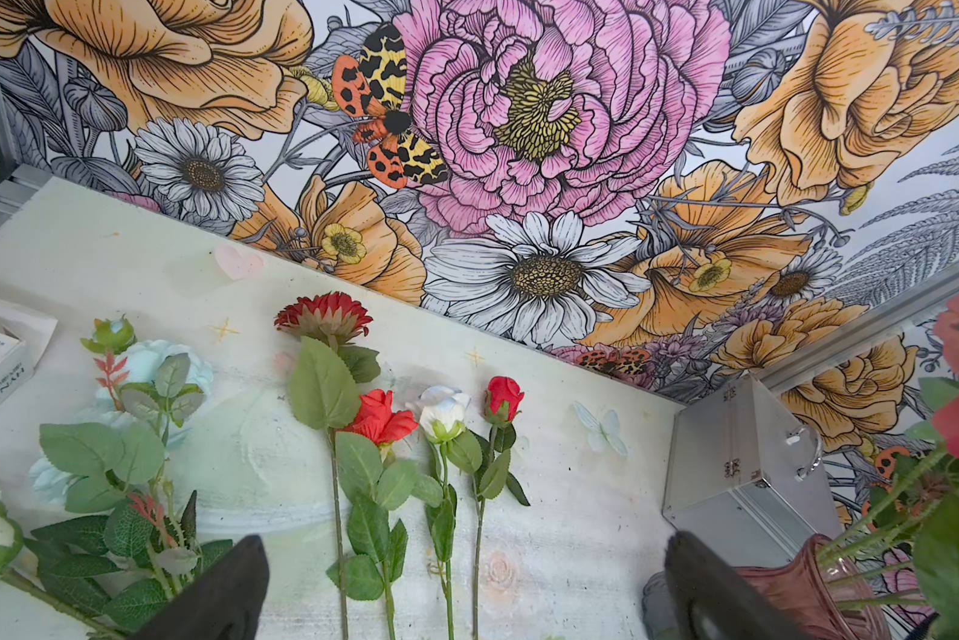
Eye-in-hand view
Q: Relative to my gripper, is the pale blue spray at x=150, y=368 on the left or the right?
A: left
Q: How far forward, along the gripper's axis, is the pale blue spray at x=150, y=368 from the tips of the jaws? (in centimeters) No need to be exact. Number only.
A: 21
